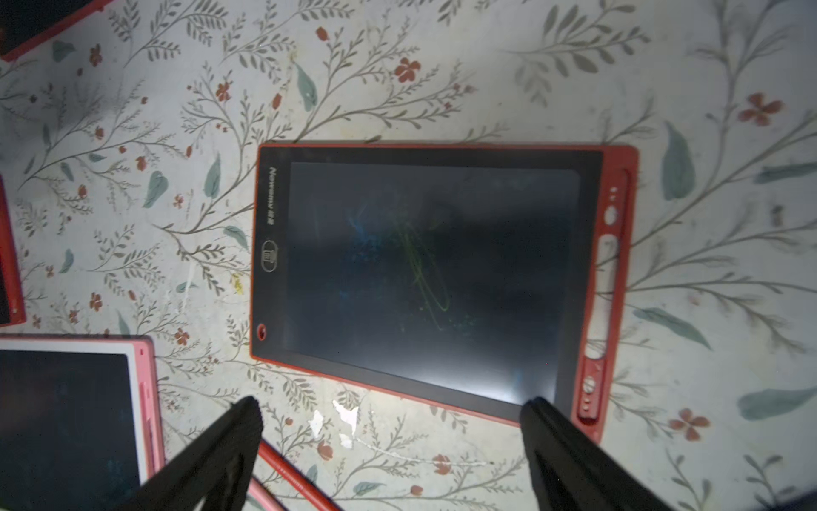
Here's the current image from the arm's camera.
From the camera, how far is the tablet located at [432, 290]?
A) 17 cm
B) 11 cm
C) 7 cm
A
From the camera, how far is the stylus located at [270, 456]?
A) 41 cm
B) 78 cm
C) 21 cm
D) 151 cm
C
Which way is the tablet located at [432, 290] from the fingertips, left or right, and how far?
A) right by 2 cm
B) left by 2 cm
A
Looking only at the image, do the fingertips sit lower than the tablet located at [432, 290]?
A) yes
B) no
A
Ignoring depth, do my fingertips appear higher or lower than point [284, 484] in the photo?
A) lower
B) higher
B
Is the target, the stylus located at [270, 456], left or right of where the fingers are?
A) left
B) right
A
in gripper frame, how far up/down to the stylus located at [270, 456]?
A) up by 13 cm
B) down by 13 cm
B
